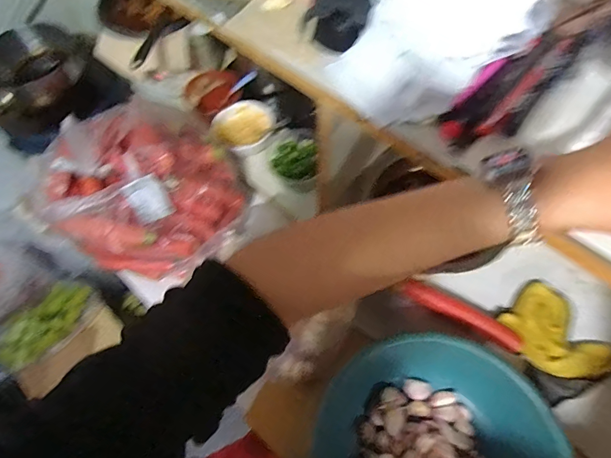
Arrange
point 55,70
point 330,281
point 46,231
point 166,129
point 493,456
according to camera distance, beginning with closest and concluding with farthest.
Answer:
point 330,281
point 493,456
point 166,129
point 55,70
point 46,231

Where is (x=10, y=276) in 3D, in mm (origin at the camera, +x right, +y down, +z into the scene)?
(-762, 121, 975)

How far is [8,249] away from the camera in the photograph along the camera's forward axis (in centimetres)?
101.1

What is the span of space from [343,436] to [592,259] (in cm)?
36.9

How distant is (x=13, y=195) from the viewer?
3.210 ft

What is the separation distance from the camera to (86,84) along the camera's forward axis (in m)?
0.737

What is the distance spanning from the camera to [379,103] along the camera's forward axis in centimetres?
37.4

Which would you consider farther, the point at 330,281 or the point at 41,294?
the point at 41,294

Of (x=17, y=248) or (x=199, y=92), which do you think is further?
(x=17, y=248)

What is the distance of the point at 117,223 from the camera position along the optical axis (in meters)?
0.567

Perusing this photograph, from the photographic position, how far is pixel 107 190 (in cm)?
57.0

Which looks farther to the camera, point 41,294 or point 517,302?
point 41,294

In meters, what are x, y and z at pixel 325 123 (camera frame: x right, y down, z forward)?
(0.021, -0.115, 0.430)

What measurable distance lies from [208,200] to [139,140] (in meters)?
0.142

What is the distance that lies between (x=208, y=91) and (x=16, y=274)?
2.284ft

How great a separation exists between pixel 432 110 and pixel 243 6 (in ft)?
0.822

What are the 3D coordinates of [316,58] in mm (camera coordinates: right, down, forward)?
(10, -174, 403)

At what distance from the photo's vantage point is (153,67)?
0.721 m

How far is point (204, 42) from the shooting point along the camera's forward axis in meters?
0.742

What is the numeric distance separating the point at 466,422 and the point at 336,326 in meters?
0.206

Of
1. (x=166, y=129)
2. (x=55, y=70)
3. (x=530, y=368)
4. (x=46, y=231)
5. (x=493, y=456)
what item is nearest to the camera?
(x=493, y=456)

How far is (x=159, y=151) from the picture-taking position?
0.602 meters

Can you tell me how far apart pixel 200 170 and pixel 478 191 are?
0.486 metres
